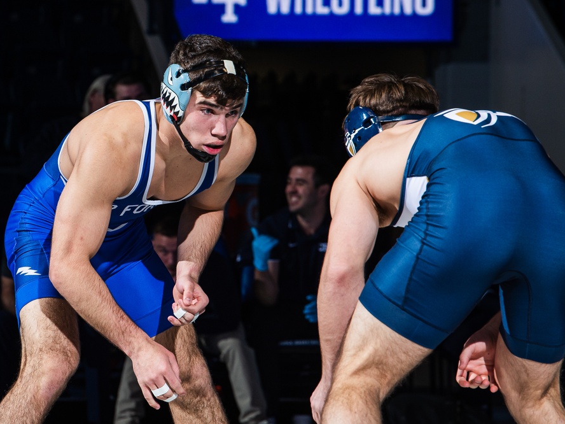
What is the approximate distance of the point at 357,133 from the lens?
5.21m

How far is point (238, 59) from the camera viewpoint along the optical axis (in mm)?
5164

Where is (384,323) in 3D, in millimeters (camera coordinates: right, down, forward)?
(279, 303, 4235)

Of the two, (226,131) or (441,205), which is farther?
(226,131)

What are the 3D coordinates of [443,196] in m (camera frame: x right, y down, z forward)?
(0.44, -0.04, 4.21)

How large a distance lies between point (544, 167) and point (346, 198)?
1.98 ft

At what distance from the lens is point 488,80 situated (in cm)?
1448

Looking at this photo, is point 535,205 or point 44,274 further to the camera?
point 44,274

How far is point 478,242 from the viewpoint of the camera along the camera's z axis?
13.5 feet

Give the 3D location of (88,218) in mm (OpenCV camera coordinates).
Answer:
(-582, 20, 4654)

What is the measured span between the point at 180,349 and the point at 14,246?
0.72 m

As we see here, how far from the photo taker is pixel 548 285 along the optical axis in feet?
14.0

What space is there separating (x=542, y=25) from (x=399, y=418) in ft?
16.9

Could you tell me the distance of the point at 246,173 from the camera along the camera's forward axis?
12.3m

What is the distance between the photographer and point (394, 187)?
452 centimetres

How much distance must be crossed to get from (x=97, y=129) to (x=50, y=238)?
764mm

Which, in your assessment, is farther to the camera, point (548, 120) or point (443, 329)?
point (548, 120)

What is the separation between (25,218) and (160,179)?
0.64 meters

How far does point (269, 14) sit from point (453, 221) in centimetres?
879

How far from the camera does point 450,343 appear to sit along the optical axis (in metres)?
8.38

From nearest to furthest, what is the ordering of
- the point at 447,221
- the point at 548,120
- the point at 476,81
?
the point at 447,221, the point at 548,120, the point at 476,81

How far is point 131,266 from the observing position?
572 centimetres

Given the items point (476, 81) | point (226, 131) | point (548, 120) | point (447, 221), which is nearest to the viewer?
point (447, 221)
